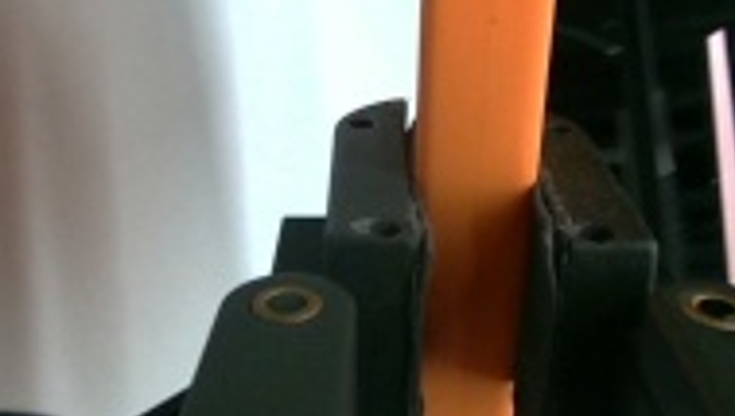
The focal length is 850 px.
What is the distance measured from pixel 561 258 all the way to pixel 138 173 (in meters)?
0.116

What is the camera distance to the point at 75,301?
0.504 feet

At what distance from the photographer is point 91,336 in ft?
0.515

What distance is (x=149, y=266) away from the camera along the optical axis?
17.5cm

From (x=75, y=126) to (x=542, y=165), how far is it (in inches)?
3.89

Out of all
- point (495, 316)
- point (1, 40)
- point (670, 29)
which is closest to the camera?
point (495, 316)

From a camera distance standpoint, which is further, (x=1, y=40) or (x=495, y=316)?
(x=1, y=40)

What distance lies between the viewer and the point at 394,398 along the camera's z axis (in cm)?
8.1

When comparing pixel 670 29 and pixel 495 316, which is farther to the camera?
pixel 670 29

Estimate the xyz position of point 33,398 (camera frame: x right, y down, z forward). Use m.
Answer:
(-0.055, 0.031, 0.143)

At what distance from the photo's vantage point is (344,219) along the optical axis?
0.078 meters

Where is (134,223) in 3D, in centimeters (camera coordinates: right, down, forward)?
(-4.7, 0.3, 17.1)

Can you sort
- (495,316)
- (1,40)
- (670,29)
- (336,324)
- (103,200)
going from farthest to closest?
(670,29)
(103,200)
(1,40)
(495,316)
(336,324)

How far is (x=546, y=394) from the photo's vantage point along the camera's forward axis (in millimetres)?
80

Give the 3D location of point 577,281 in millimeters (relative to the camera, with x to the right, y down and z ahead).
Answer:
(18, 6, 75)

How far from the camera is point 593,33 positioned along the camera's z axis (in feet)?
3.965

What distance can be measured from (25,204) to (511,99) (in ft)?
0.314

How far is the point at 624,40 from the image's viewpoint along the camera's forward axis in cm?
108.6

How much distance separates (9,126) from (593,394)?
105 millimetres

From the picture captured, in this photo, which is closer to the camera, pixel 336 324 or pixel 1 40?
pixel 336 324

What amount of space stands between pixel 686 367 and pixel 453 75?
0.107 feet

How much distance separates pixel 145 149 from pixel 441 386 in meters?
0.104

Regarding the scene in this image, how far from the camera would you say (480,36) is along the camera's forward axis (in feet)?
0.253
